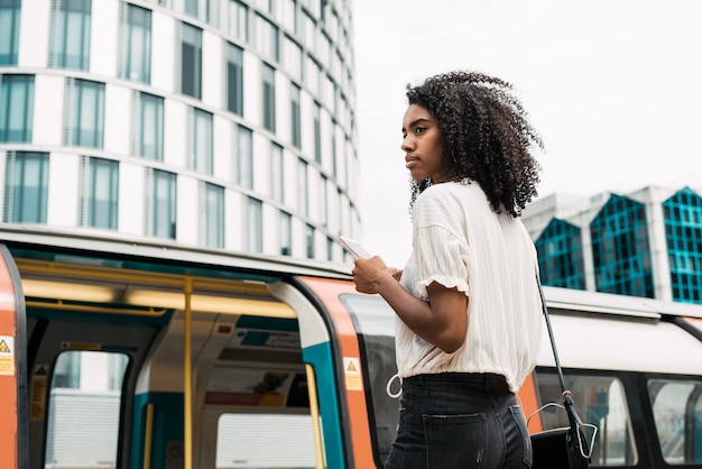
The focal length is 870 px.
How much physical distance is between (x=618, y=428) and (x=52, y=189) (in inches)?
897

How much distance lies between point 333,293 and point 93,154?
2295 centimetres

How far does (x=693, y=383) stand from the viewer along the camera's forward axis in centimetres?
593

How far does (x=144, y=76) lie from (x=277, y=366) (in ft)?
72.1

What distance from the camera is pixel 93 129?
2641 centimetres

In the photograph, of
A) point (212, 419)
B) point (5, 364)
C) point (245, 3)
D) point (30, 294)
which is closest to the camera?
point (5, 364)

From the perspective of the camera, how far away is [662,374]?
575 cm

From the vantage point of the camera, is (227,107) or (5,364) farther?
(227,107)

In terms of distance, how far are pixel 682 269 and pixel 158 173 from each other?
148ft

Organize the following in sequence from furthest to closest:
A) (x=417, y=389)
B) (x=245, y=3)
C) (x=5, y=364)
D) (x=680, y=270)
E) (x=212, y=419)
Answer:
(x=680, y=270) → (x=245, y=3) → (x=212, y=419) → (x=5, y=364) → (x=417, y=389)

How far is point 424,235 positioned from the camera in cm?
185

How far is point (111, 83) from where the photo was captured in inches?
1059

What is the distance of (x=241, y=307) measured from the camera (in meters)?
6.00

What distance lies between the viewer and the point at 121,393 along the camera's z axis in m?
6.87

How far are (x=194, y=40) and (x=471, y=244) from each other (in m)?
28.5

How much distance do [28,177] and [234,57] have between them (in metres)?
8.54

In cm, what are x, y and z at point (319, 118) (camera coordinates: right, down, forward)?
(-128, -463, 3466)

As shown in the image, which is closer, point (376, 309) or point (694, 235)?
point (376, 309)

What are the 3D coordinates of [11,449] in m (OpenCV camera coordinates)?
(-1.24, 0.78, 3.17)

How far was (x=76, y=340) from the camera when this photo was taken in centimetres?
652

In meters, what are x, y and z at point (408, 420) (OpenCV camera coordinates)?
(0.12, 0.40, 1.85)

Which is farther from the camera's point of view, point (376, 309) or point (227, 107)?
point (227, 107)

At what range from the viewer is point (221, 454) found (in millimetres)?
7176
